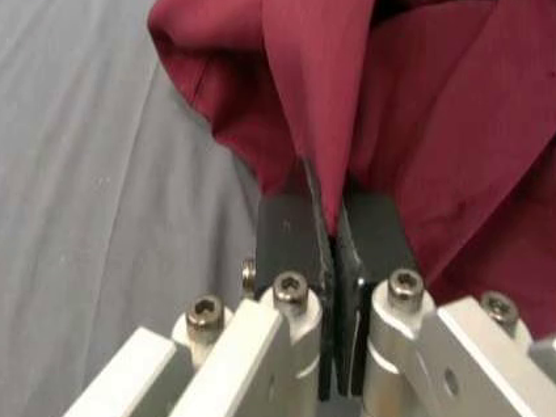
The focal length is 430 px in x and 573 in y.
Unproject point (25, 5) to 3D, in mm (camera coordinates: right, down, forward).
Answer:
(-239, -144, 393)

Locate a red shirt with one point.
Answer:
(489, 133)

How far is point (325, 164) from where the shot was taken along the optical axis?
12.2 centimetres

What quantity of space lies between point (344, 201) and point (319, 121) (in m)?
0.023

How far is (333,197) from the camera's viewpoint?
118 millimetres

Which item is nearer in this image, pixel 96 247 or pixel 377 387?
pixel 377 387

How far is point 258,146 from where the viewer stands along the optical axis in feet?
0.875

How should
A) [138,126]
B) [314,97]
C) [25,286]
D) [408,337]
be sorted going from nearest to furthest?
[408,337] < [314,97] < [25,286] < [138,126]

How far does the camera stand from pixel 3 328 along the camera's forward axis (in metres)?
0.230

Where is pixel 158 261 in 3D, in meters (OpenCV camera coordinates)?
(-0.070, 0.023, 0.247)

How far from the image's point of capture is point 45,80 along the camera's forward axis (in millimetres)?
330

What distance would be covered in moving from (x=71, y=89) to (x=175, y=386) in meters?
0.299

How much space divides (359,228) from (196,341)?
0.045 m

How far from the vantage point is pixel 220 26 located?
0.229 m

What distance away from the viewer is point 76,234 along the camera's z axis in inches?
10.11

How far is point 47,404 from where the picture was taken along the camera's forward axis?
0.210 m

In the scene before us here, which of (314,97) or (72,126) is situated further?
(72,126)
